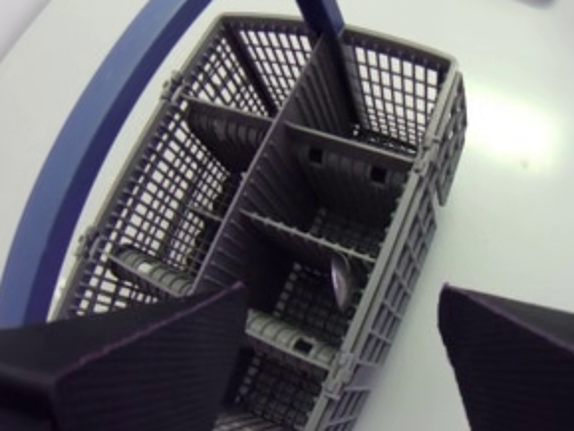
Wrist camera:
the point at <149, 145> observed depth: 25.1 cm
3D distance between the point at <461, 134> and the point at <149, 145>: 18.5 cm
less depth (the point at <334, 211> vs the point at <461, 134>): The point at <461, 134>
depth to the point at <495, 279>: 27.3 cm
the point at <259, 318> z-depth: 22.1 cm
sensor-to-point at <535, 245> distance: 27.1 cm
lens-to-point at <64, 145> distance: 11.8 cm
